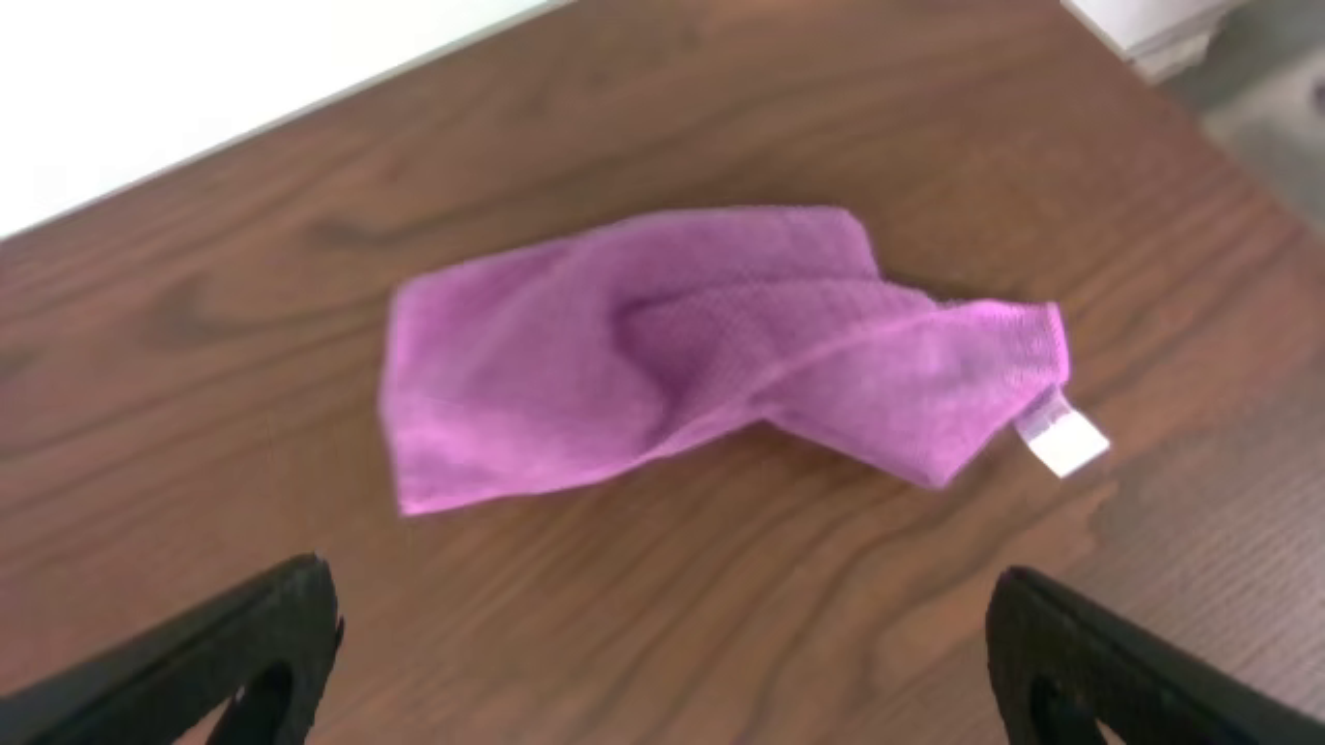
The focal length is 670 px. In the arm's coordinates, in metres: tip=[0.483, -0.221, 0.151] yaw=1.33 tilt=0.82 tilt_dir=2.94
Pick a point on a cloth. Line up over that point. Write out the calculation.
Cloth: pixel (609, 342)
Spot straight below the gripper: (675, 634)
Error right in the picture ≈ -0.021 m
Error up in the picture ≈ 0.093 m
Picture right, in the arm's axes = (cos(yaw), sin(yaw)) = (cos(1.33), sin(1.33)) = (0.238, 0.971)
Picture up, in the arm's axes = (-sin(yaw), cos(yaw)) = (-0.971, 0.238)
Move = error right × picture right + error up × picture up = -0.021 × (0.238, 0.971) + 0.093 × (-0.971, 0.238) = (-0.095, 0.002) m
Goal = tip + move = (0.483, -0.221) + (-0.095, 0.002) = (0.388, -0.219) m
Length of the move = √((-0.095)² + 0.002²) = 0.095 m
Already lined up (within 0.02 m)? 0.095 ≥ 0.02, so no
